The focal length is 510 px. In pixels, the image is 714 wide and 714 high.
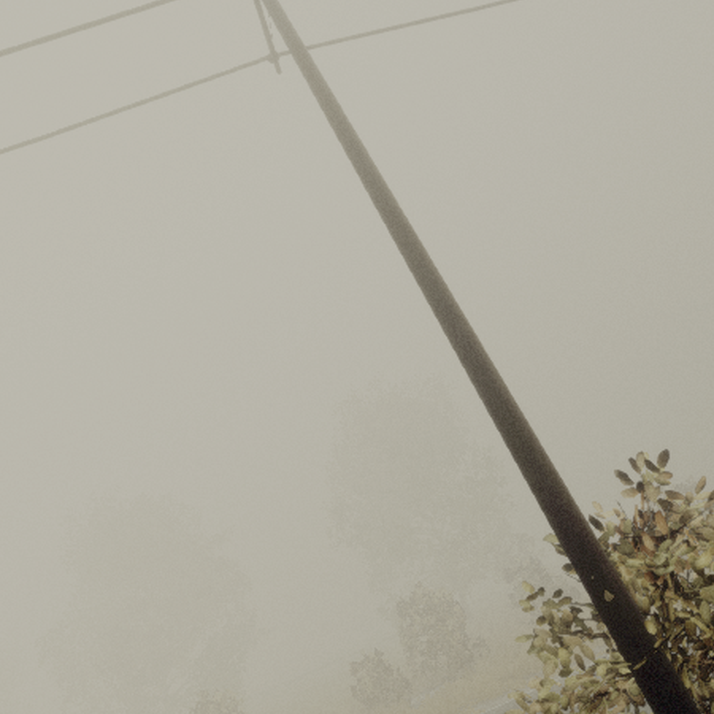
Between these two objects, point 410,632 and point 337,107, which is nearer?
point 337,107

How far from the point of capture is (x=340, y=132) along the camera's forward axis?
5.98 meters

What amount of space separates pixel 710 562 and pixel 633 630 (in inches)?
28.8

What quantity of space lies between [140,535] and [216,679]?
1104cm

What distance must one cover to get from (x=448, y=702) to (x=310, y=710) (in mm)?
16863

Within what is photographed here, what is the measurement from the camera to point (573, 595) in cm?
2738

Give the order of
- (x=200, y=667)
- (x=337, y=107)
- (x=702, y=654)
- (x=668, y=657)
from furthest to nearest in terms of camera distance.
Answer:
1. (x=200, y=667)
2. (x=337, y=107)
3. (x=668, y=657)
4. (x=702, y=654)

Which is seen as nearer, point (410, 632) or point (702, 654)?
point (702, 654)

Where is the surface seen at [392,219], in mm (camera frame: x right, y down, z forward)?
(365, -1511, 5404)

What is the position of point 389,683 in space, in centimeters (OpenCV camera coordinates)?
(118, 1303, 2205)

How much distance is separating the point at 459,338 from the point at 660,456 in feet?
6.63

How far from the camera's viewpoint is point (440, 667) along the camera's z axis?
26757mm

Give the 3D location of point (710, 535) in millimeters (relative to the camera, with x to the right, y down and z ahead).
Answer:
(2539, 1260, 4022)

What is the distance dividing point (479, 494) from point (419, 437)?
20.4 feet

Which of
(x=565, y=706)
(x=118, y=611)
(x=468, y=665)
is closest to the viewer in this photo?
(x=565, y=706)

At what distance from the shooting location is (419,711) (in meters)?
18.3

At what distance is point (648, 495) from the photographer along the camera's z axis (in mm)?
4729

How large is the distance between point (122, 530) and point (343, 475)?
17.7m

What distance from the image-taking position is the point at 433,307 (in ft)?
16.5

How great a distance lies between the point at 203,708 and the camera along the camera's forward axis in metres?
21.6

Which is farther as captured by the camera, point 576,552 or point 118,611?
point 118,611
